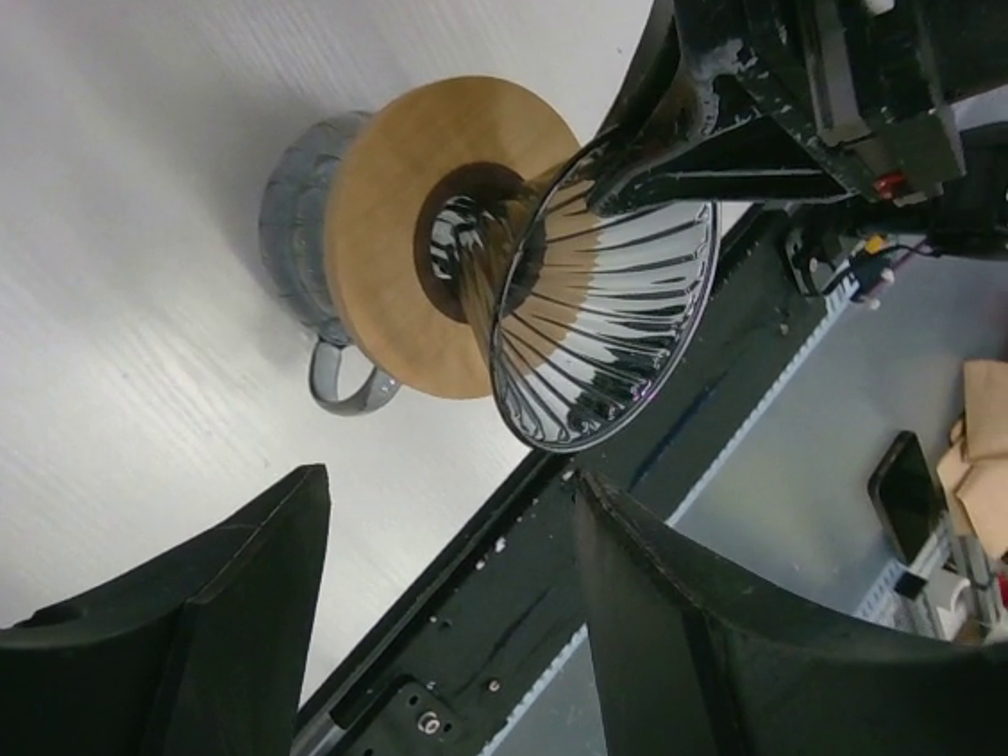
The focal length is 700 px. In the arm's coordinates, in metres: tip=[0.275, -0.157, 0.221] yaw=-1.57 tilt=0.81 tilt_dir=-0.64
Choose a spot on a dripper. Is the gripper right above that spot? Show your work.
Dripper: at (604, 322)
Spot straight below the gripper: (215, 337)
Offset right in the image ≈ 0.117 m
Offset up in the image ≈ 0.013 m
Image right, in the arm's axes = (cos(yaw), sin(yaw)) = (cos(-1.57), sin(-1.57)) = (0.001, -1.000)
Image up, in the arm's axes = (-sin(yaw), cos(yaw)) = (1.000, 0.001)
Move = offset right × image right + offset up × image up = 0.117 × (0.001, -1.000) + 0.013 × (1.000, 0.001) = (0.013, -0.117) m
Target = tip + move = (0.275, -0.157) + (0.013, -0.117) = (0.288, -0.274) m
Distance to move = √(0.013² + (-0.117)²) = 0.118 m
Lined up (within 0.02 m)? 0.118 ≥ 0.02, so no
